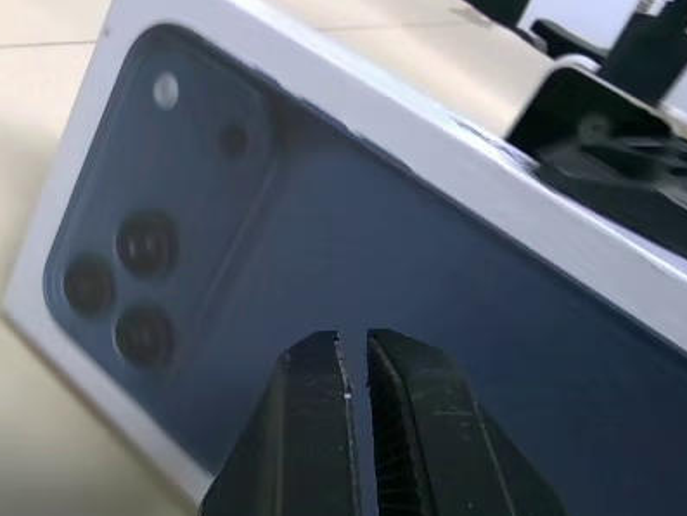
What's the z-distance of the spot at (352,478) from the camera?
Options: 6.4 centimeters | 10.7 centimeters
6.4 centimeters
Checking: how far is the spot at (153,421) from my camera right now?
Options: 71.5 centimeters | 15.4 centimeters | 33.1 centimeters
15.4 centimeters
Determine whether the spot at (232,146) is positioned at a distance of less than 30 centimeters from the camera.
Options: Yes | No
Yes
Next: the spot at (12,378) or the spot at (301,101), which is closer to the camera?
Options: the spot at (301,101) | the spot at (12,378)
the spot at (301,101)
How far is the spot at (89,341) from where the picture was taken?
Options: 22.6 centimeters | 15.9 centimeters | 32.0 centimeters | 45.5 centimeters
15.9 centimeters
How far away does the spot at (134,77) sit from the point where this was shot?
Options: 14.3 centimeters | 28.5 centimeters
14.3 centimeters
